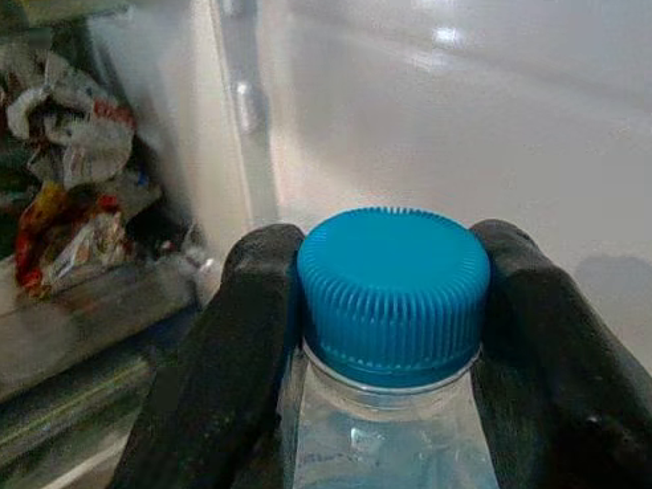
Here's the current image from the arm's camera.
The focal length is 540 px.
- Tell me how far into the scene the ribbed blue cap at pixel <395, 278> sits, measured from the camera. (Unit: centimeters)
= 7.4
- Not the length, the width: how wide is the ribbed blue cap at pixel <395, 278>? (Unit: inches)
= 1.0
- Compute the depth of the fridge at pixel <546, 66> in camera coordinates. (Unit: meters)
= 0.178
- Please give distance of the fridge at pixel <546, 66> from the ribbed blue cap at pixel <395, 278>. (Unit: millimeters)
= 132
